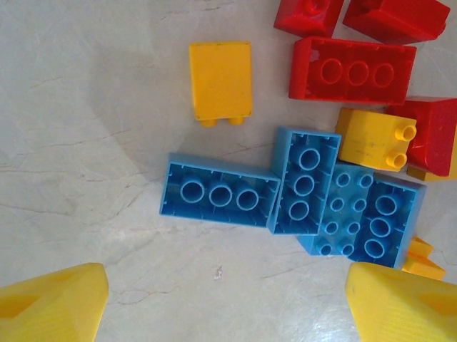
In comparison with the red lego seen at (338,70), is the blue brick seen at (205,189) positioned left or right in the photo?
left
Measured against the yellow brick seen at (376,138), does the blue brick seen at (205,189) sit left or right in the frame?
left
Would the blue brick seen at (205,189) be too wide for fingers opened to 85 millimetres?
No
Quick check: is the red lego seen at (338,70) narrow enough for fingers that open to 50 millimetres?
Yes
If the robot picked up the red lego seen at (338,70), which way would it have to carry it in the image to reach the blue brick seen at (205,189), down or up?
down
